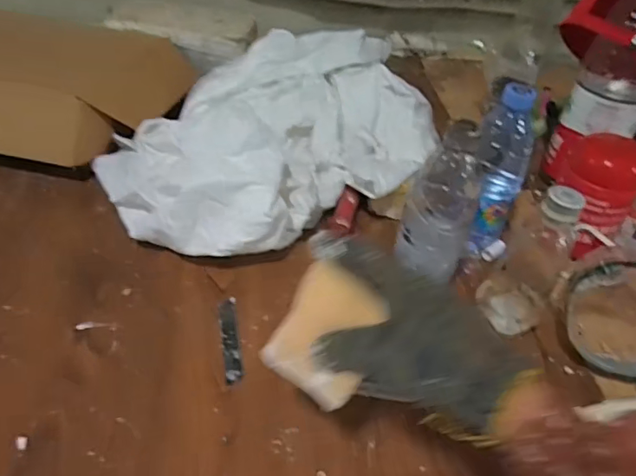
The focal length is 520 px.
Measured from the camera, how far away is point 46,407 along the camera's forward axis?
43.3cm

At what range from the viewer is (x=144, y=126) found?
66.7cm

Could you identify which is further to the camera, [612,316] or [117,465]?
[612,316]

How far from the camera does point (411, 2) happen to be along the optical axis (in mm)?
1098

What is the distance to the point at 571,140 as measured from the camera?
0.649m

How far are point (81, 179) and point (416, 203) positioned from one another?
0.427m

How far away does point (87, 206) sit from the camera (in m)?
0.630

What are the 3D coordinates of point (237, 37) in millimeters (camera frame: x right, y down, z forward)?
(-125, -314, 816)

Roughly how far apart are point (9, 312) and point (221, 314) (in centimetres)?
20.4

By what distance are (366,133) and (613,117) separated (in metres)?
0.297

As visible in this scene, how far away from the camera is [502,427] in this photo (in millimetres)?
277

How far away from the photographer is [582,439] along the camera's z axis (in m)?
0.260

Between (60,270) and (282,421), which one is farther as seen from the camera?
(60,270)

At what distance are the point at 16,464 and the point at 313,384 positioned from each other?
0.248 m

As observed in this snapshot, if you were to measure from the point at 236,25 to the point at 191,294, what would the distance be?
50.5 centimetres

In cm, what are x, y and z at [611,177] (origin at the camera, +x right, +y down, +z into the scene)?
(32.2, -6.6, 57.2)

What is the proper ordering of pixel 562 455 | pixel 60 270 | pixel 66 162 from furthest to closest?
1. pixel 66 162
2. pixel 60 270
3. pixel 562 455

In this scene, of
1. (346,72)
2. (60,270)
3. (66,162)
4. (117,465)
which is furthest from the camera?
(346,72)

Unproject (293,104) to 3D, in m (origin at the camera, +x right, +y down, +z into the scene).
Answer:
(-0.033, -0.179, 0.696)

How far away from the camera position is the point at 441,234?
1.660ft

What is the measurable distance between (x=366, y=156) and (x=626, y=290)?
13.85 inches

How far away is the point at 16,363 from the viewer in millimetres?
466

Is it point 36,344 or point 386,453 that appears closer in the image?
point 386,453
